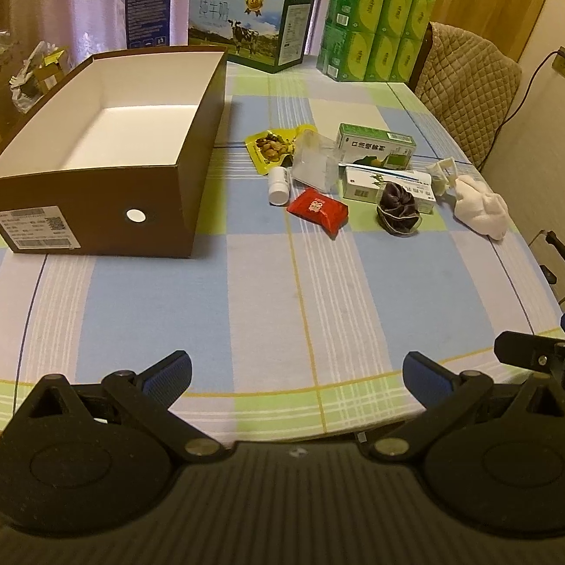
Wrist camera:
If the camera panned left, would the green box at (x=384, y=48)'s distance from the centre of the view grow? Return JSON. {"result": "yes"}
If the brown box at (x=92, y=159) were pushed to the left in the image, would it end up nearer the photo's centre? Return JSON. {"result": "no"}
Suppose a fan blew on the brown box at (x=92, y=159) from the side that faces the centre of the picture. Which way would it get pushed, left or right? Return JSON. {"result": "left"}
